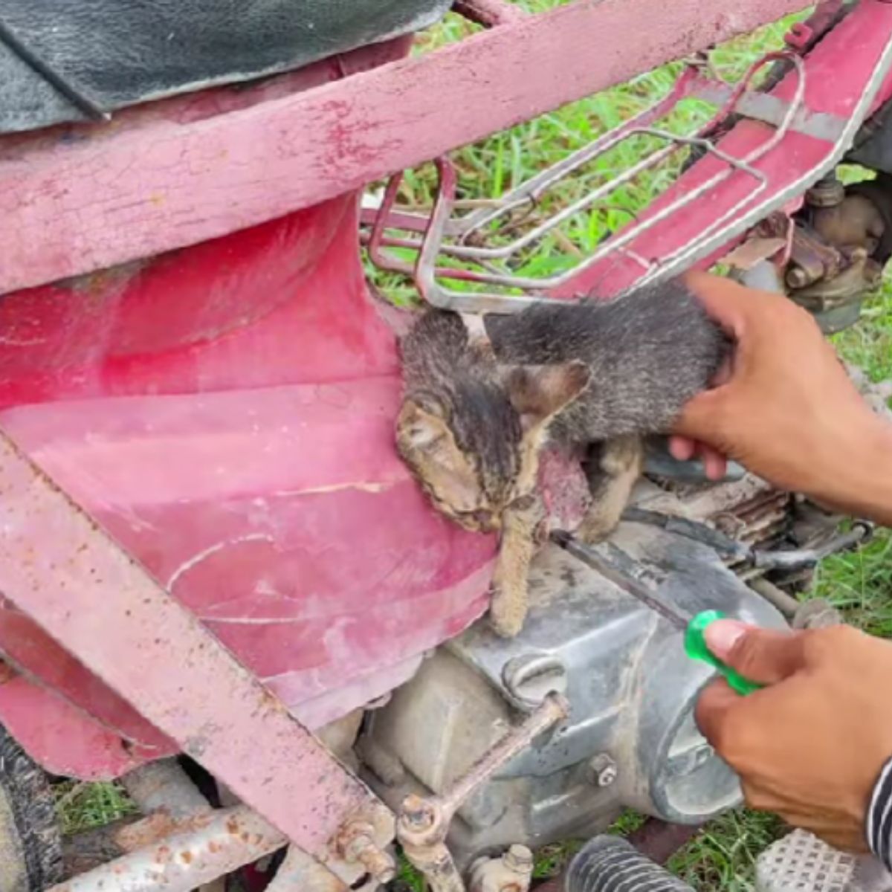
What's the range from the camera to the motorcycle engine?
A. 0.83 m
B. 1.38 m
B.
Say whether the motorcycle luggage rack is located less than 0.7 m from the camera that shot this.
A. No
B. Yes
A.
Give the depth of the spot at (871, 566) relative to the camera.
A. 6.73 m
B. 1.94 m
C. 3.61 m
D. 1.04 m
B.
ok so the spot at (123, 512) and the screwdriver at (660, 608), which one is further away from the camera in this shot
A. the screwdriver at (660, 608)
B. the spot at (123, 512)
A.
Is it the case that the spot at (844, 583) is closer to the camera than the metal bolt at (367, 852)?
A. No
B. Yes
A.
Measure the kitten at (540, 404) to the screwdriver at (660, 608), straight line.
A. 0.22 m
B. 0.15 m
B.
